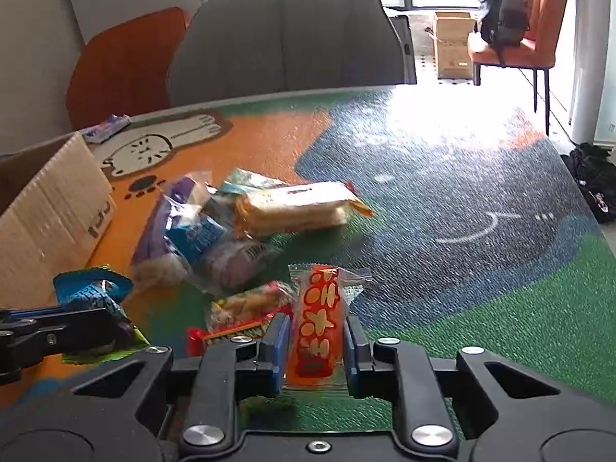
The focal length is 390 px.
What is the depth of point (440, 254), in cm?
27.1
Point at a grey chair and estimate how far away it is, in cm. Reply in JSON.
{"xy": [286, 37], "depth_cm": 70.9}
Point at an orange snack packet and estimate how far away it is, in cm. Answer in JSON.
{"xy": [318, 321], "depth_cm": 13.5}
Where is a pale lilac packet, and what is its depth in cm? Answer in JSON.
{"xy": [237, 261], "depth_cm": 26.6}
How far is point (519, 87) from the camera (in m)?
2.129
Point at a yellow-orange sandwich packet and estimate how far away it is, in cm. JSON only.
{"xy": [294, 209], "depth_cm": 28.9}
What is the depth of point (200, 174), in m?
0.358
